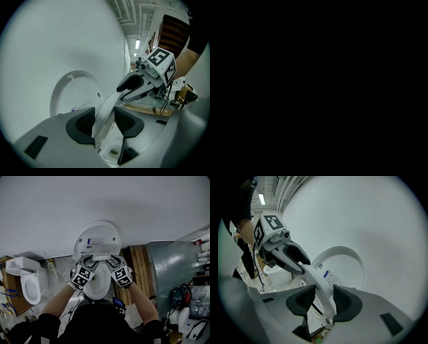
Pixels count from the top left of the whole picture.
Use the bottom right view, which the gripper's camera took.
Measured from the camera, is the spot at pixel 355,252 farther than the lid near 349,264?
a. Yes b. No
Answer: b
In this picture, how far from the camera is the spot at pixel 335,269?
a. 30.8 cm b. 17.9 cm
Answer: a
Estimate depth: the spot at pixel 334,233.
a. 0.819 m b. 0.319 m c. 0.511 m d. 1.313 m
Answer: b
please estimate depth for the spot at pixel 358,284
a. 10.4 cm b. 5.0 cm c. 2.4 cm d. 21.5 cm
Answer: d
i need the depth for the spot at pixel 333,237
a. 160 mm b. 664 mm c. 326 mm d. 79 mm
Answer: c
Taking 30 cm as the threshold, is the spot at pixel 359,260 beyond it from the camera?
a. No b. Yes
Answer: a
